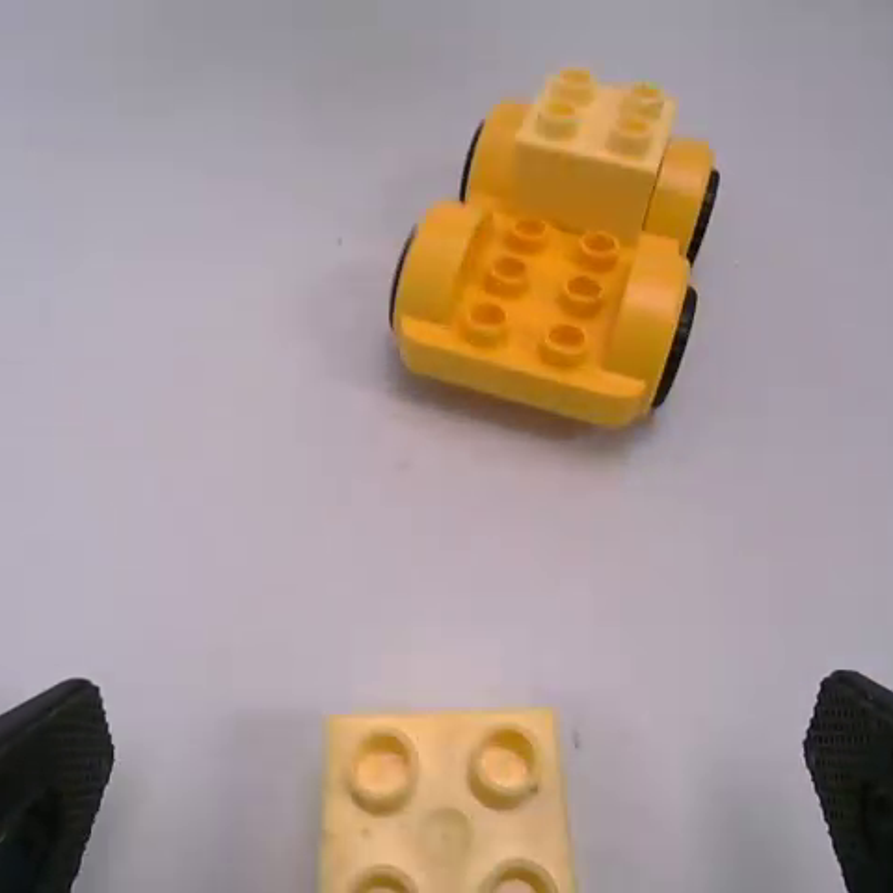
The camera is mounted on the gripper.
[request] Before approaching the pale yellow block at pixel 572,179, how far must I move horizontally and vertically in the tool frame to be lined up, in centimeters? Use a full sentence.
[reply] To center the pale yellow block at pixel 572,179 on the tool axis, the gripper moves 2.6cm to the right and 5.6cm up.
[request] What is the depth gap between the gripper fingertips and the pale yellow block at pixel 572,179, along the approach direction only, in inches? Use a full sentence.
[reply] The forward offset of the pale yellow block at pixel 572,179 from the gripper's fingertips along the gripper's pointing direction is 4.2in.
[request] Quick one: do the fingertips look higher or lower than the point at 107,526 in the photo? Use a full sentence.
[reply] In the photo, the fingertips appear lower than the point at 107,526.
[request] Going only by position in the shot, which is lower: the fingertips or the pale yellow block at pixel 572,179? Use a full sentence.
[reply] In the shot, the fingertips appear lower than the pale yellow block at pixel 572,179.
